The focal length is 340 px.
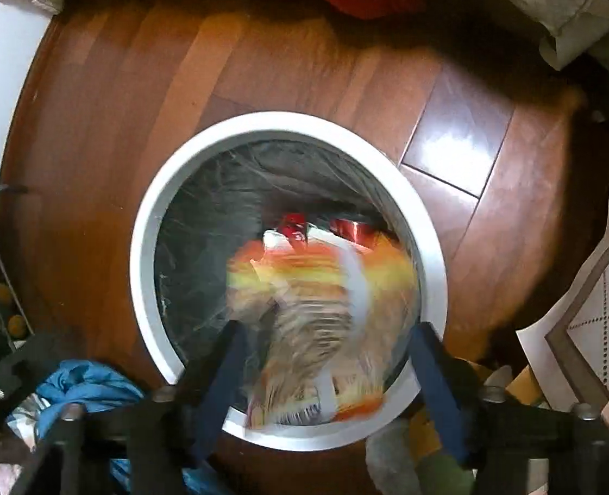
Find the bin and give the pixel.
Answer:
[151, 221]

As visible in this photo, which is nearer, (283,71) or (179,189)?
(179,189)

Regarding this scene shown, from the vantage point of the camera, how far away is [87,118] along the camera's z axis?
2.331 ft

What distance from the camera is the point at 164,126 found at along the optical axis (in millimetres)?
599

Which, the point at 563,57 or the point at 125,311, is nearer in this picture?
the point at 563,57

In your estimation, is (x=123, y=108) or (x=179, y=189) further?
(x=123, y=108)

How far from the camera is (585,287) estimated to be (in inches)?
8.45

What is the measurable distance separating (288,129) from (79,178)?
2.582 ft

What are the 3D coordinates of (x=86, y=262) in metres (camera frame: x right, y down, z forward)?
(-0.557, 0.039, 0.724)

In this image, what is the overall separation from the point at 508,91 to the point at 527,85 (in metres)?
0.04

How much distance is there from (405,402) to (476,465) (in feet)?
0.48

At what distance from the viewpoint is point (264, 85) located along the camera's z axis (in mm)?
513

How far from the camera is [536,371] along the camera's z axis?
22.0cm

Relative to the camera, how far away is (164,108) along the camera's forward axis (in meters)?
0.60

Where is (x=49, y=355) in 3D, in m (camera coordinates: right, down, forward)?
(-0.858, 0.359, 0.840)

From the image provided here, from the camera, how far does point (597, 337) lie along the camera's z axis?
0.16m

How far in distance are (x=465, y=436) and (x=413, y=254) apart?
0.14 metres

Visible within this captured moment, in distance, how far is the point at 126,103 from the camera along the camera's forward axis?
0.65m
